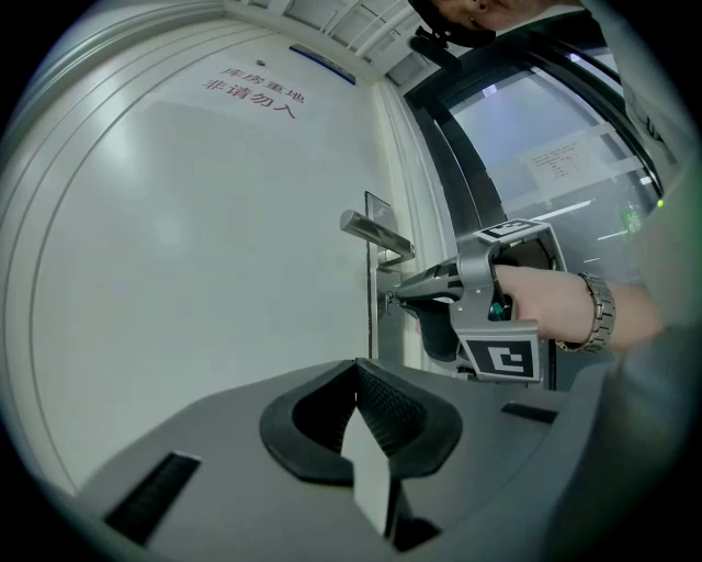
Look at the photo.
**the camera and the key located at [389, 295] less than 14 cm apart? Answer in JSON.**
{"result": false}

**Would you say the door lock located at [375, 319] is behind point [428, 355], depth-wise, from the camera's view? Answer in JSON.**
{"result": true}

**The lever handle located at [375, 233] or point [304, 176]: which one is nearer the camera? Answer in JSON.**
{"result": "lever handle located at [375, 233]"}

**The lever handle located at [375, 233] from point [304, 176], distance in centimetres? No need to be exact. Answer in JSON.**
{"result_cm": 14}

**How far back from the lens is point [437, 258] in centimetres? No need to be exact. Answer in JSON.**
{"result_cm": 32}

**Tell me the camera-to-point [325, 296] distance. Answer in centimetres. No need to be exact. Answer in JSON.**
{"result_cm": 20}

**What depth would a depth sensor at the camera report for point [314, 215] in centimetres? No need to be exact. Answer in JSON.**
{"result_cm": 21}

